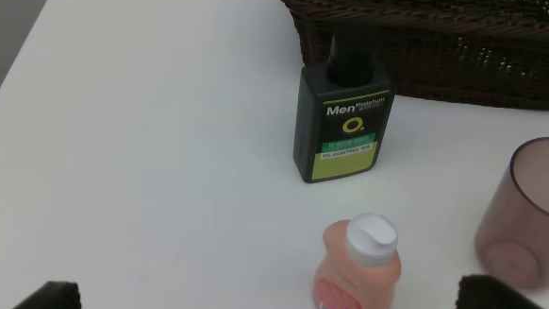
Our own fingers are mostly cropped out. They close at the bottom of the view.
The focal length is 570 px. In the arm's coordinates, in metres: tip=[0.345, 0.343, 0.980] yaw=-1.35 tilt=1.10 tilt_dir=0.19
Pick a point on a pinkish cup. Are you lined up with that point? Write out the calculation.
Pinkish cup: pixel (516, 220)
Going straight down, the gripper lands: below the picture
Error right in the picture ~ 0.197 m
Error up in the picture ~ 0.170 m
Picture right, in the arm's axes = (cos(yaw), sin(yaw)) = (cos(-1.35), sin(-1.35)) = (0.219, -0.976)
Picture up, in the arm's axes = (-sin(yaw), cos(yaw)) = (0.976, 0.219)
Move = error right * picture right + error up * picture up = 0.197 * (0.219, -0.976) + 0.170 * (0.976, 0.219) = (0.209, -0.155) m
Target = tip + move = (0.345, 0.343) + (0.209, -0.155) = (0.554, 0.188) m
Length of the move = sqrt(0.209**2 + (-0.155)**2) = 0.260 m
Lined up (within 0.02 m)? 0.260 >= 0.02, so no
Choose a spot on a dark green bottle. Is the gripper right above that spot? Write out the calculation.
Dark green bottle: pixel (341, 126)
Going straight down, the gripper lands: below the picture
Error right in the picture ~ 0.087 m
Error up in the picture ~ 0.270 m
Picture right, in the arm's axes = (cos(yaw), sin(yaw)) = (cos(-1.35), sin(-1.35)) = (0.219, -0.976)
Picture up, in the arm's axes = (-sin(yaw), cos(yaw)) = (0.976, 0.219)
Move = error right * picture right + error up * picture up = 0.087 * (0.219, -0.976) + 0.270 * (0.976, 0.219) = (0.283, -0.026) m
Target = tip + move = (0.345, 0.343) + (0.283, -0.026) = (0.628, 0.317) m
Length of the move = sqrt(0.283**2 + (-0.026)**2) = 0.284 m
Lined up (within 0.02 m)? 0.284 >= 0.02, so no
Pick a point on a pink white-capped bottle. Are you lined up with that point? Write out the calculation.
Pink white-capped bottle: pixel (356, 286)
Going straight down, the gripper lands: below the picture
Error right in the picture ~ 0.081 m
Error up in the picture ~ 0.123 m
Picture right, in the arm's axes = (cos(yaw), sin(yaw)) = (cos(-1.35), sin(-1.35)) = (0.219, -0.976)
Picture up, in the arm's axes = (-sin(yaw), cos(yaw)) = (0.976, 0.219)
Move = error right * picture right + error up * picture up = 0.081 * (0.219, -0.976) + 0.123 * (0.976, 0.219) = (0.138, -0.052) m
Target = tip + move = (0.345, 0.343) + (0.138, -0.052) = (0.483, 0.291) m
Length of the move = sqrt(0.138**2 + (-0.052)**2) = 0.147 m
Lined up (within 0.02 m)? 0.147 >= 0.02, so no
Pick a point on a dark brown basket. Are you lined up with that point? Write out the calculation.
Dark brown basket: pixel (417, 12)
Going straight down, the gripper lands: below the picture
Error right in the picture ~ 0.154 m
Error up in the picture ~ 0.363 m
Picture right, in the arm's axes = (cos(yaw), sin(yaw)) = (cos(-1.35), sin(-1.35)) = (0.219, -0.976)
Picture up, in the arm's axes = (-sin(yaw), cos(yaw)) = (0.976, 0.219)
Move = error right * picture right + error up * picture up = 0.154 * (0.219, -0.976) + 0.363 * (0.976, 0.219) = (0.388, -0.071) m
Target = tip + move = (0.345, 0.343) + (0.388, -0.071) = (0.733, 0.272) m
Length of the move = sqrt(0.388**2 + (-0.071)**2) = 0.394 m
Lined up (within 0.02 m)? 0.394 >= 0.02, so no
